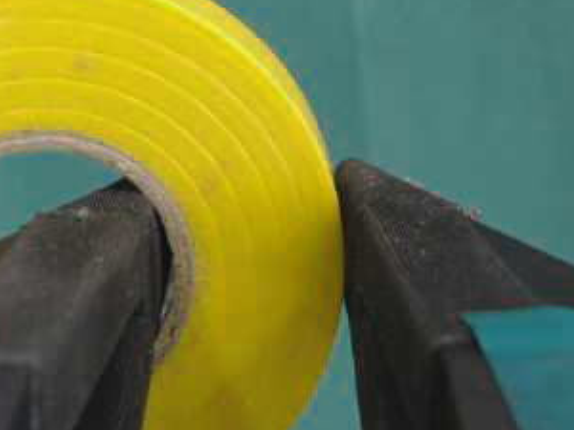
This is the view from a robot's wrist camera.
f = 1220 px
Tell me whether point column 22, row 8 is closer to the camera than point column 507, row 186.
Yes.
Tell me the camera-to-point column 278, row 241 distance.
~15.0cm.
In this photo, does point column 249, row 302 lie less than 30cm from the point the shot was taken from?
Yes.
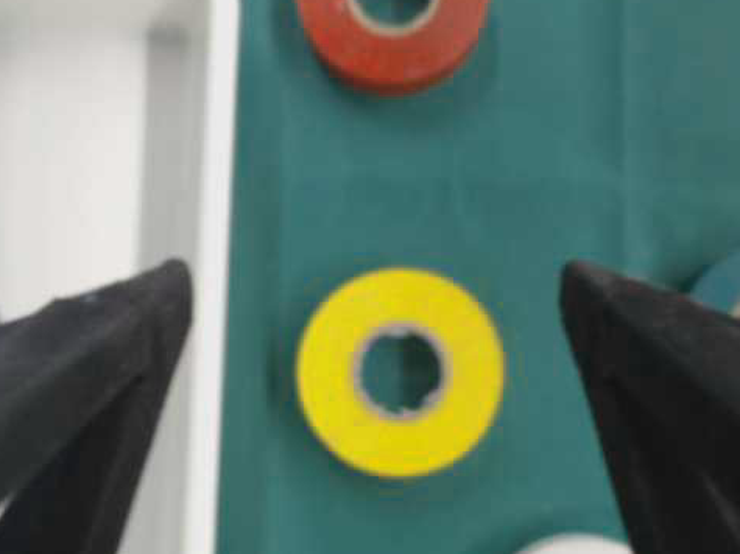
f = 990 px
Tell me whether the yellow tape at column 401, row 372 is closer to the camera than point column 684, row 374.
No.
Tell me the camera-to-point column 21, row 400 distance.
~10.0cm.
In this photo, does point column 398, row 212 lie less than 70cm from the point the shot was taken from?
Yes.
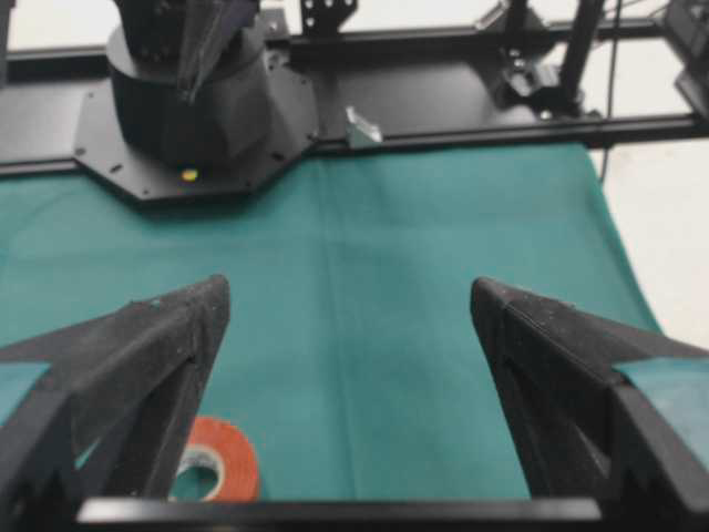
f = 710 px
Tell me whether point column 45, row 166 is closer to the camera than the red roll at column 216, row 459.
No.
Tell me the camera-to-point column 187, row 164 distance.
~58.1cm.
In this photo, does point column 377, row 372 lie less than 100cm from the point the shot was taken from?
Yes.
